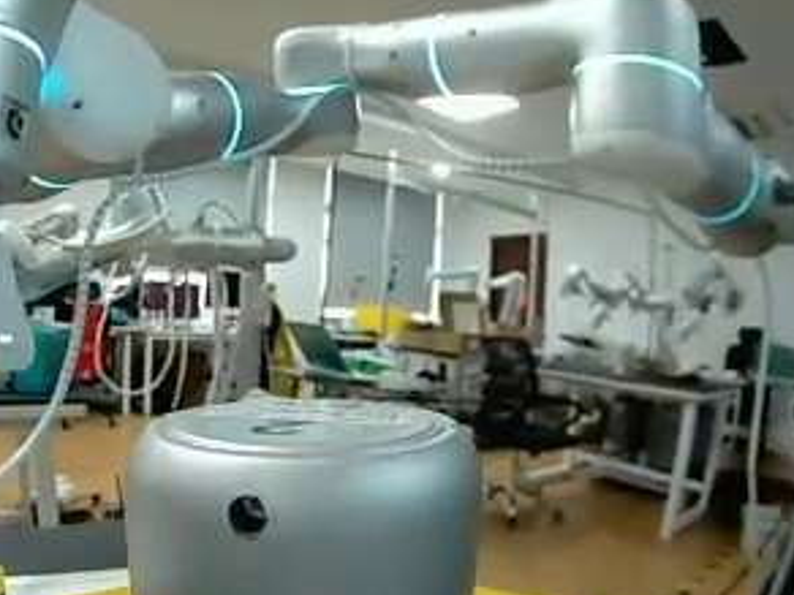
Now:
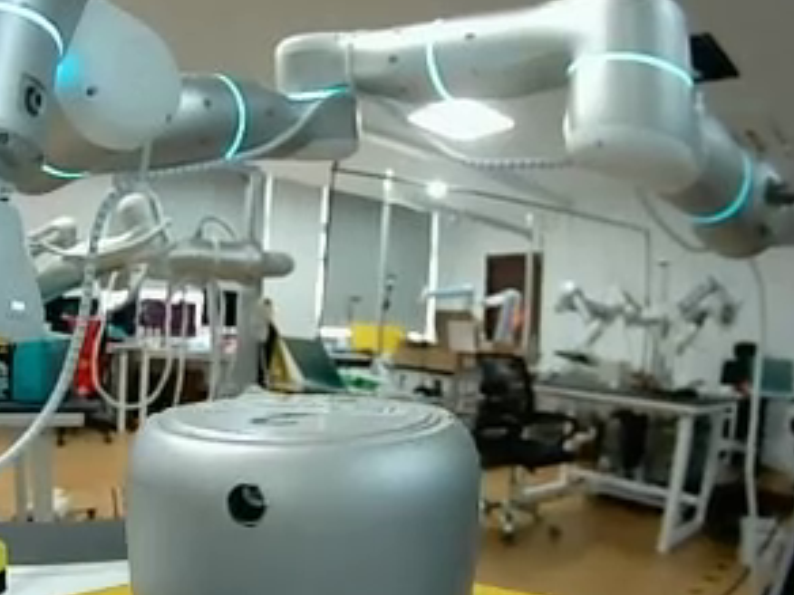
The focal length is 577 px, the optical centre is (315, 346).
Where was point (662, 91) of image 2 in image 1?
[671, 93]
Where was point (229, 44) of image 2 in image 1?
[228, 31]
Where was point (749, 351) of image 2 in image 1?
[754, 336]
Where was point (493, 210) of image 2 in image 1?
[497, 192]
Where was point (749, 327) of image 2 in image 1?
[754, 312]
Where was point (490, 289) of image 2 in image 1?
[495, 270]
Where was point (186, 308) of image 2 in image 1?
[189, 290]
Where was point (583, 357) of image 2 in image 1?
[587, 341]
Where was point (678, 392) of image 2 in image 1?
[682, 378]
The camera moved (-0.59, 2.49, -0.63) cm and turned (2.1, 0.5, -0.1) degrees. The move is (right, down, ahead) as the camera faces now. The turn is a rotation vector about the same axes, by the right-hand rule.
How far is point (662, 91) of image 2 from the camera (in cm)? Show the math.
Match in image 1: (671, 93)
Lens distortion: too large to triangulate
Depth by eye ≈ 39.6 cm
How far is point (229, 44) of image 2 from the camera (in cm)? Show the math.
Match in image 1: (228, 31)
Lens distortion: too large to triangulate
Depth by eye ≈ 309.4 cm
